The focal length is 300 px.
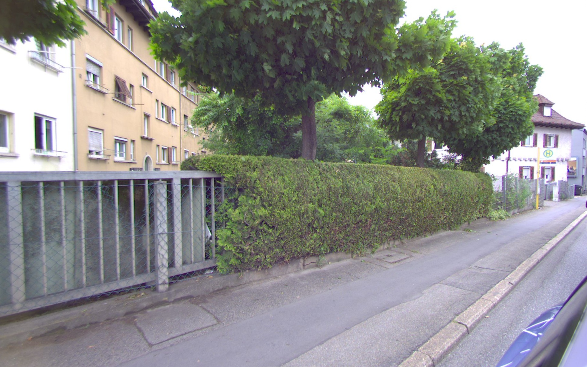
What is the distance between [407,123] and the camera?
7.67 meters

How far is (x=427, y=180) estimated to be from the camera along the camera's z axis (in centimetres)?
688

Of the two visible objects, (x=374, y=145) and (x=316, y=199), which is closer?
(x=316, y=199)

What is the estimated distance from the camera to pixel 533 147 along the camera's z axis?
26726 mm

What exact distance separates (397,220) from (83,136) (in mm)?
12704

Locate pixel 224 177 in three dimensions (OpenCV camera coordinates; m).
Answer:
(-0.78, -0.03, 3.62)

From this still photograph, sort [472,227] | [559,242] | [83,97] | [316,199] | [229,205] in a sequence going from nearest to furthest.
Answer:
[229,205], [316,199], [559,242], [472,227], [83,97]

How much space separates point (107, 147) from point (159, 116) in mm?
7104

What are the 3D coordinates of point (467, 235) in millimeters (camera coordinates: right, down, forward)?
(4409, 1320, 7544)

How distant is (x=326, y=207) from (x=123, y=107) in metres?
15.2

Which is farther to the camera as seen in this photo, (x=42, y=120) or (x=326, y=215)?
(x=42, y=120)

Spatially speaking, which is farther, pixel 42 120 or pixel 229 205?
pixel 42 120

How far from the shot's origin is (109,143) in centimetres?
1450

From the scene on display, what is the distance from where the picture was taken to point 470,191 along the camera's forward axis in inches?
349

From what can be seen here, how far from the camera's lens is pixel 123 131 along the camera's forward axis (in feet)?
51.9

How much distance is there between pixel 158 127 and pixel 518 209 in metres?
21.2

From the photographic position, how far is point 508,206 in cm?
1282

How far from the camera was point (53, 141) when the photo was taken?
10.9m

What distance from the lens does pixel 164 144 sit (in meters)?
21.9

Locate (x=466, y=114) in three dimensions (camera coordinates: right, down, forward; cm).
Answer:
(405, -145, 697)

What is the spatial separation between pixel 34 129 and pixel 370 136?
40.7 ft

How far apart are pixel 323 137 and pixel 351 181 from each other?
7.82 metres

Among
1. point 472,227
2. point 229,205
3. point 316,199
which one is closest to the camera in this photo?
point 229,205
